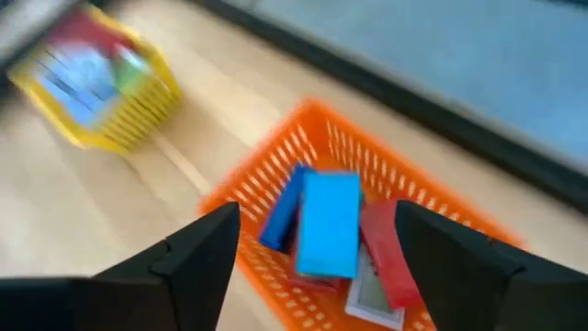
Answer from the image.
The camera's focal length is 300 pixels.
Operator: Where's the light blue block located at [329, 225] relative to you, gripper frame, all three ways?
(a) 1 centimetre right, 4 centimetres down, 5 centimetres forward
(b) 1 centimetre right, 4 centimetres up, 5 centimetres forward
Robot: a
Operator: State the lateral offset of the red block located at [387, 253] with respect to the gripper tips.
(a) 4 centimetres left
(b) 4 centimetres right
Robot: b
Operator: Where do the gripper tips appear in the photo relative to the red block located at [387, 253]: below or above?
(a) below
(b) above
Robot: b
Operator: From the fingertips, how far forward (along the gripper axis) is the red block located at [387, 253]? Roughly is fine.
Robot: 4 centimetres.
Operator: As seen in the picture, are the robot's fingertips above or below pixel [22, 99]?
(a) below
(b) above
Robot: a
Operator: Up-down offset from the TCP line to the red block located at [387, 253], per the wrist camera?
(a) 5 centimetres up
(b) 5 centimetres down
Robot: b
